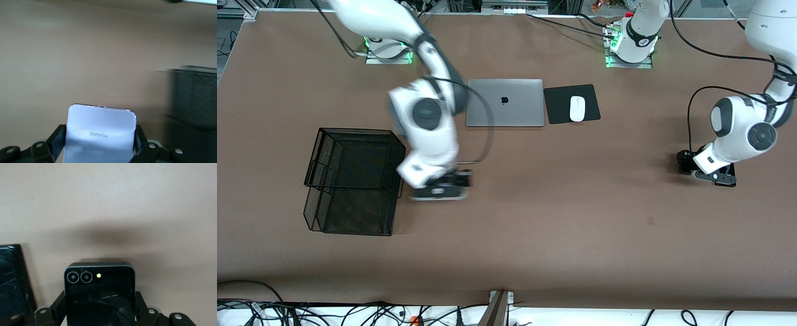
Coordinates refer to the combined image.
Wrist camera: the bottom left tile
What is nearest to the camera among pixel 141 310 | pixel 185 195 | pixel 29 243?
pixel 141 310

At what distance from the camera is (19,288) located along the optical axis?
0.564 feet

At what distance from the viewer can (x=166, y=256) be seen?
0.162 meters

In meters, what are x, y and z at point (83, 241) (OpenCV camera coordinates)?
(-0.032, -0.005, 0.163)

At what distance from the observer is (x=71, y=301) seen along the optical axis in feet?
0.444

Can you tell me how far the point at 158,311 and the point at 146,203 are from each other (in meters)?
0.110

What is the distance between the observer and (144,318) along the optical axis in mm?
99

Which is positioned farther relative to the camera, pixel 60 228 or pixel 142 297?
pixel 60 228

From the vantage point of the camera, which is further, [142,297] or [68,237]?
[68,237]

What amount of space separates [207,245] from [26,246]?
0.738 ft

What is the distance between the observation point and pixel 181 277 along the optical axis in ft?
0.551

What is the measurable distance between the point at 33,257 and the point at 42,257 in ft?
0.038

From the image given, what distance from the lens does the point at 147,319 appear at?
98mm

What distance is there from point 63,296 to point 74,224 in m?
0.082

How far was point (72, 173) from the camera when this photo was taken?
14.3 centimetres

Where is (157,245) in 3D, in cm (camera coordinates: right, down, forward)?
(5.8, 0.0, 16.0)

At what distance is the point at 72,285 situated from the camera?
0.134 meters
